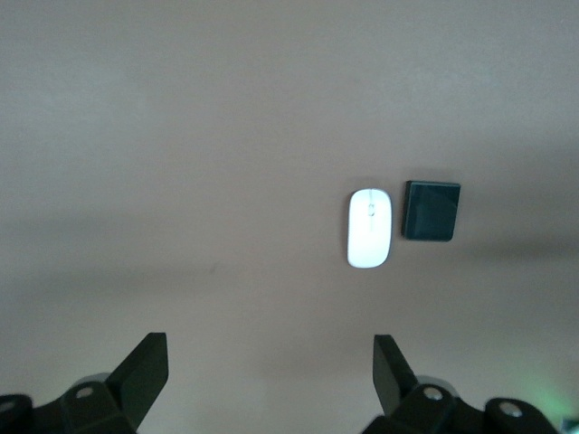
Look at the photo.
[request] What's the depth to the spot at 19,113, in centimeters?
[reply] Approximately 44.0 cm
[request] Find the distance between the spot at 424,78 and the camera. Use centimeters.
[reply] Approximately 46.0 cm
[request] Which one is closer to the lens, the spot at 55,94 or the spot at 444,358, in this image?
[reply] The spot at 55,94
